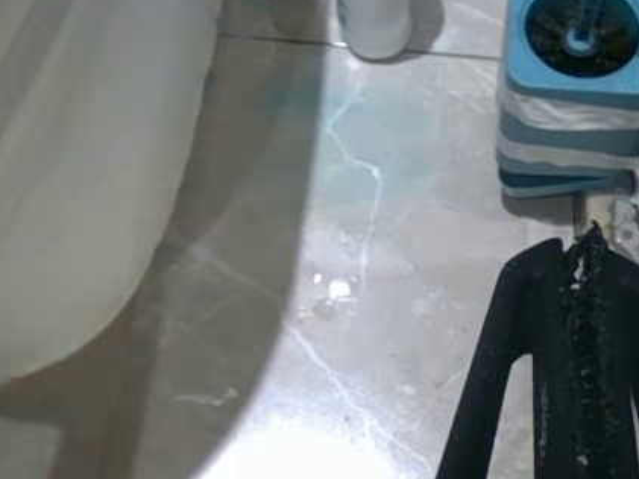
[request] what's the real distance the point at (368, 91) to the point at (519, 8)
Answer in meters. Use a full sentence.
[reply] The distance separating the point at (368, 91) and the point at (519, 8) is roughly 0.200 meters.
[request] need distance the point at (522, 88) to the point at (245, 400)
Answer in meters. Use a full sentence.
[reply] The vector from the point at (522, 88) to the point at (245, 400) has a length of 0.300 meters.
[request] Depth check: is the point at (522, 88) in front of the point at (491, 128) from the camera's point of view? Reply YES or NO.
[reply] YES.
[request] Which lies at a shorter distance from the camera: the point at (368, 91) or the point at (67, 219)? Use a full sentence.
[reply] Comparing the point at (368, 91) with the point at (67, 219), the nearer to the camera is the point at (67, 219).
[request] Depth estimate for the point at (519, 8), please. Answer in meters. Use a full sentence.
[reply] The camera depth at the point at (519, 8) is 0.645 meters.
